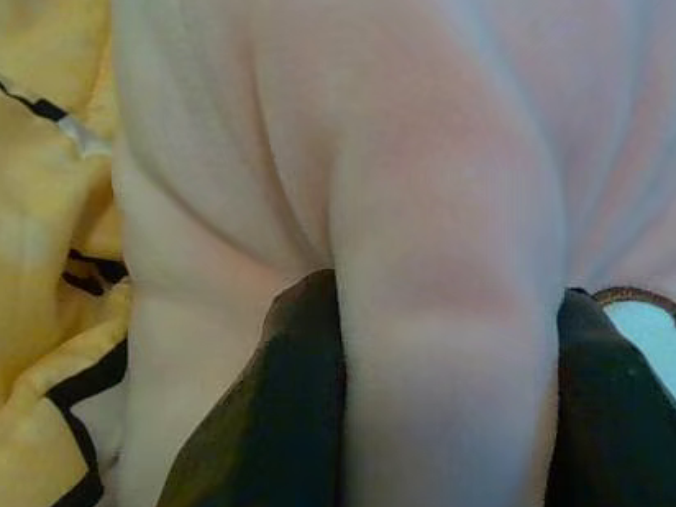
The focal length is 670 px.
estimated 3D distance, the spot at pixel column 159, row 276 to the spot at pixel column 150, row 141 (meters) = 0.023
the spot at pixel column 159, row 276 depth value (meters) = 0.118
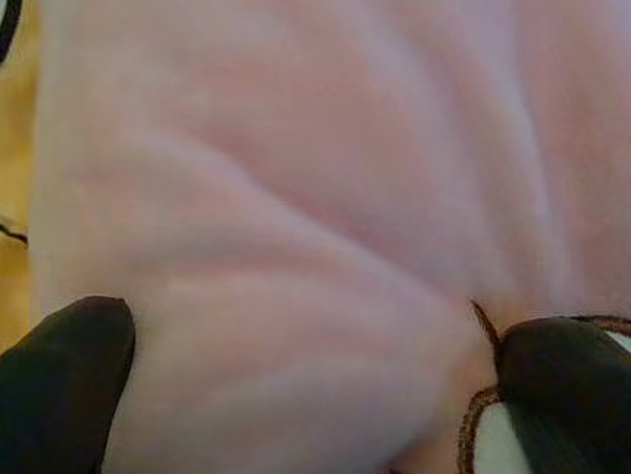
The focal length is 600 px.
estimated 3D distance, the spot at pixel column 346, row 162 to the spot at pixel column 91, row 273 (meters) = 0.051
the spot at pixel column 149, row 189 depth value (meters) = 0.107
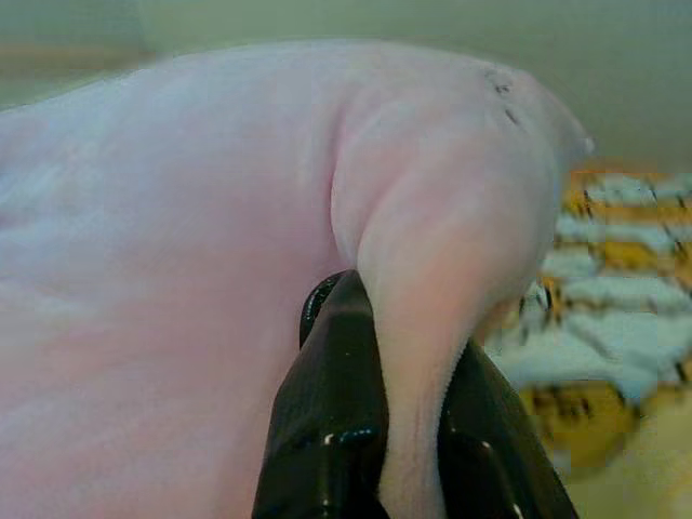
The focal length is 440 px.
estimated 3D distance, the spot at pixel column 84, row 321 to the spot at pixel column 368, row 176 (meters) = 0.076
the spot at pixel column 369, row 222 depth value (meters) = 0.088
